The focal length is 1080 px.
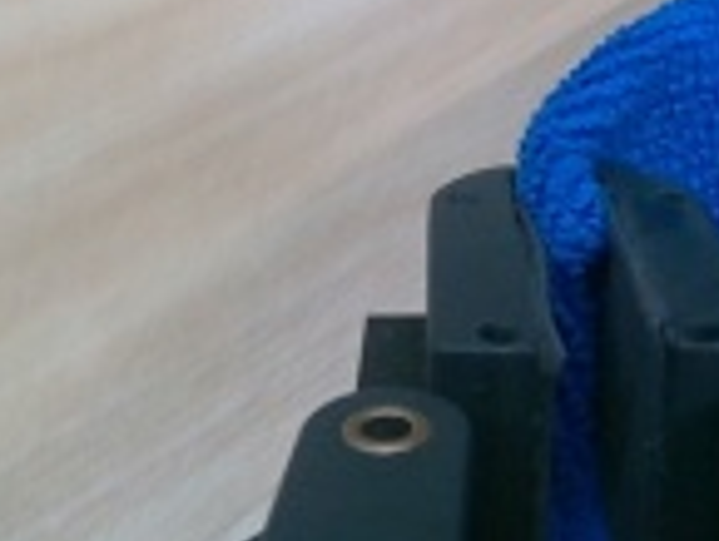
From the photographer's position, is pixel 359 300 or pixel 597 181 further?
pixel 359 300

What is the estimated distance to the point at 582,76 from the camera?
4.93 inches

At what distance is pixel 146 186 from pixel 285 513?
0.109 meters

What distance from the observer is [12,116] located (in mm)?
176

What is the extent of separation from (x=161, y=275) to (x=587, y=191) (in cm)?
7.2

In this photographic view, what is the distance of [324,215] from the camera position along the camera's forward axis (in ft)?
0.537

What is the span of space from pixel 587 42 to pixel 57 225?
9.1 centimetres

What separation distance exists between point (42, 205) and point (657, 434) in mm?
114

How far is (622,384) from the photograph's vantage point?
3.50 inches

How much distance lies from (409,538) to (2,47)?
145 millimetres

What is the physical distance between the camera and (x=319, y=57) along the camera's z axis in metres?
0.179

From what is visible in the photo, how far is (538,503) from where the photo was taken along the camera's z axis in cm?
8.0

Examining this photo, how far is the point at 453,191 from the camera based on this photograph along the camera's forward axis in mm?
117

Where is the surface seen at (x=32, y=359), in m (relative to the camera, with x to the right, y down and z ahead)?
(-0.045, 0.012, 0.154)

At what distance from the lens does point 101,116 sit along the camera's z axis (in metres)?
0.175

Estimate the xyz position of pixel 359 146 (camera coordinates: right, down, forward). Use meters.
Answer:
(0.000, -0.020, 0.170)

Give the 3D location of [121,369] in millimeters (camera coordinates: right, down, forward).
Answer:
(-32, 13, 153)

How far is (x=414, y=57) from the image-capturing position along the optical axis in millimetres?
178
